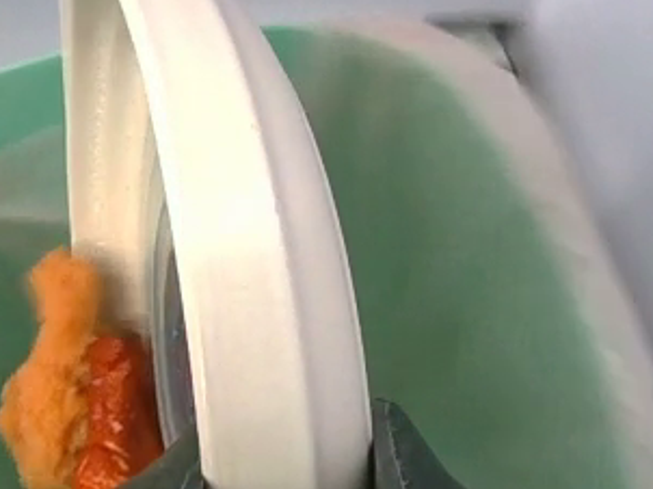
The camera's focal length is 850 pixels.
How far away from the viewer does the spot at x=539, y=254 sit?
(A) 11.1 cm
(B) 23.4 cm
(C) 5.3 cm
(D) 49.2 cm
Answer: B
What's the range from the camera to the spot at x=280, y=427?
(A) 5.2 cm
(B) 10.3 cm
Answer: B
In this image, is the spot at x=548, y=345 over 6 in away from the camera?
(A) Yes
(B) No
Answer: A
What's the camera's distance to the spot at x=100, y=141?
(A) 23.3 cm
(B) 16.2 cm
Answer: A
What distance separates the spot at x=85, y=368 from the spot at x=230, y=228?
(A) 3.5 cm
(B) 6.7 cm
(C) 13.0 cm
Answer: C
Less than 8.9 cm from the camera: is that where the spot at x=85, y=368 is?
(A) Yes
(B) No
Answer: B
